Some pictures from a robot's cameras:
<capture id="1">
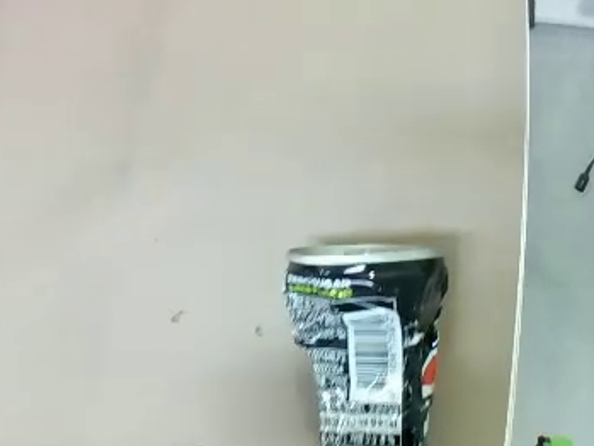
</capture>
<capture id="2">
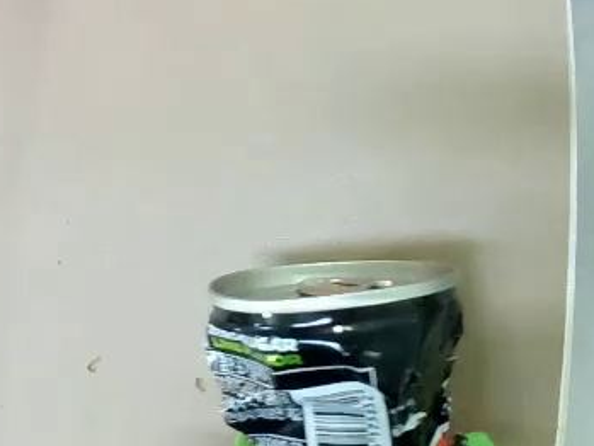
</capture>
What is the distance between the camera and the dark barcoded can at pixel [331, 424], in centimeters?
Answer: Looks like 11 cm.
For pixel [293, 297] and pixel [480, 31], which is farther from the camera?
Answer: Pixel [480, 31] is deeper.
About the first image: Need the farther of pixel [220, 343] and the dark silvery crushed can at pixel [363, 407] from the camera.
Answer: Pixel [220, 343], by depth.
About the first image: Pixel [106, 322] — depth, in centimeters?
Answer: Its depth is about 24 cm.
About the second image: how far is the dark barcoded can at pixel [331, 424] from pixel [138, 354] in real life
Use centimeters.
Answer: Around 7 cm.
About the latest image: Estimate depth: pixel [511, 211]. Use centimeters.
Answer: Its depth is about 14 cm.
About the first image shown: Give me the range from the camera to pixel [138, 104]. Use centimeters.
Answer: The depth is 24 cm.
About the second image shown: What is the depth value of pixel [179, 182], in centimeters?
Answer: I'd estimate 16 cm.
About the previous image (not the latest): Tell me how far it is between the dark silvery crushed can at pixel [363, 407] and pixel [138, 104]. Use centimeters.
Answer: 15 cm or so.
